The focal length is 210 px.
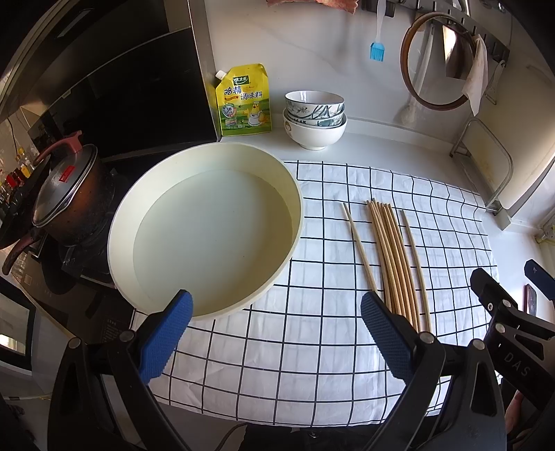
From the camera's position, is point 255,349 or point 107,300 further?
point 107,300

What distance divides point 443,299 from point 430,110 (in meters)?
0.454

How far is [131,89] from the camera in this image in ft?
1.023

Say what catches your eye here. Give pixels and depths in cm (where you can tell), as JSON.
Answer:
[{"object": "lidded pot", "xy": [69, 198]}, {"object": "large cream round tray", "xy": [208, 229], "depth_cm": 30.6}, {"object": "yellow seasoning pouch", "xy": [245, 101], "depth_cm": 42.1}]

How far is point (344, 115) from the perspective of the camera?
0.387 metres

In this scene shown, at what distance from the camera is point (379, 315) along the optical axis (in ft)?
0.292

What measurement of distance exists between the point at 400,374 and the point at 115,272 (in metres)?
0.306

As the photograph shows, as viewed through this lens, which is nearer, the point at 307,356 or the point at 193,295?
the point at 307,356

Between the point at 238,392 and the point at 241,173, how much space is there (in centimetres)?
34.1

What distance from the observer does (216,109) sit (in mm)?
422

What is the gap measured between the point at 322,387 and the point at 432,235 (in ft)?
1.026

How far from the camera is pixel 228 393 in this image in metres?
0.202

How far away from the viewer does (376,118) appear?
438 millimetres

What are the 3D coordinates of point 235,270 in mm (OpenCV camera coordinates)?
(-54, 50, 270)

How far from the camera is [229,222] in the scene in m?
0.311

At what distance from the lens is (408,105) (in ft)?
1.262

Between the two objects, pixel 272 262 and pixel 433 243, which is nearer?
pixel 272 262

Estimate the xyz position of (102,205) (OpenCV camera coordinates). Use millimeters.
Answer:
(-307, -47, 278)
